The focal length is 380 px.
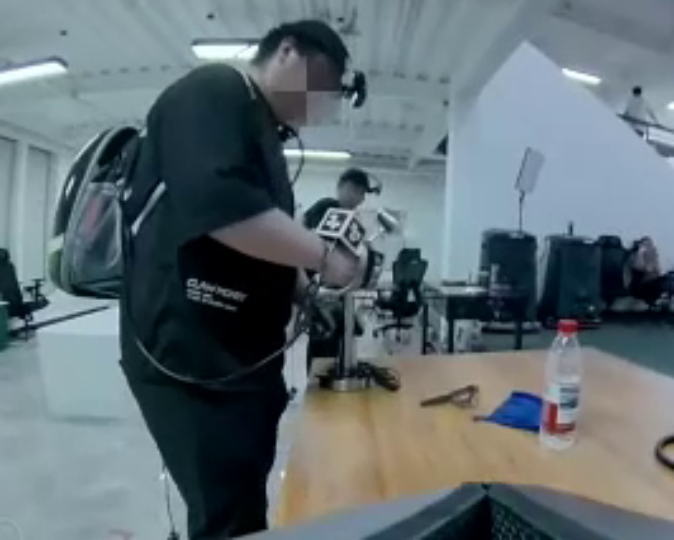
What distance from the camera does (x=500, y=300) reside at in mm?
2146

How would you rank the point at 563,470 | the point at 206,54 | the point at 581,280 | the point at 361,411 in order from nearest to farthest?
the point at 563,470
the point at 361,411
the point at 206,54
the point at 581,280

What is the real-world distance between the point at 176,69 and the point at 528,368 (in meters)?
4.466

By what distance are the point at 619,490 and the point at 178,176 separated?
0.888 m

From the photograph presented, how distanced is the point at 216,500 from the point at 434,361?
708 millimetres

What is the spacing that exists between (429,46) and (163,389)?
366.0 centimetres

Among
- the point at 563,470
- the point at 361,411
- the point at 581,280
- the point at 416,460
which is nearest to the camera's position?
the point at 563,470

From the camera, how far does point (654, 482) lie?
37.6 cm

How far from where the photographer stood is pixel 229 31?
330.1cm

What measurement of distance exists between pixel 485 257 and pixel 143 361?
3.354 metres

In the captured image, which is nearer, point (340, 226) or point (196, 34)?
point (340, 226)

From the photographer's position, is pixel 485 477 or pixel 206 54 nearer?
pixel 485 477

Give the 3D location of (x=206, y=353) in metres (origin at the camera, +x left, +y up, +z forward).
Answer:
(0.266, -0.162, 0.795)

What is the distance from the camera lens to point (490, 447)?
584 mm

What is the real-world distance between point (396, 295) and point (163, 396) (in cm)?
418.1

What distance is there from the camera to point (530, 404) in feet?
2.309

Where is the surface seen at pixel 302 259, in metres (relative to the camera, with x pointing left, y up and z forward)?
(0.067, 0.020, 0.777)

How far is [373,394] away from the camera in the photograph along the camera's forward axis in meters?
0.896

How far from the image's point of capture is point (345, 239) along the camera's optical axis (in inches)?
32.14

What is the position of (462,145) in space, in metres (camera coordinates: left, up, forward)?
(-1.180, 1.265, 3.600)

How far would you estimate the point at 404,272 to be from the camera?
4844mm

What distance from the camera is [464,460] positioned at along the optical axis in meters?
0.555

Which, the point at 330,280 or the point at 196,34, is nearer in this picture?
the point at 330,280
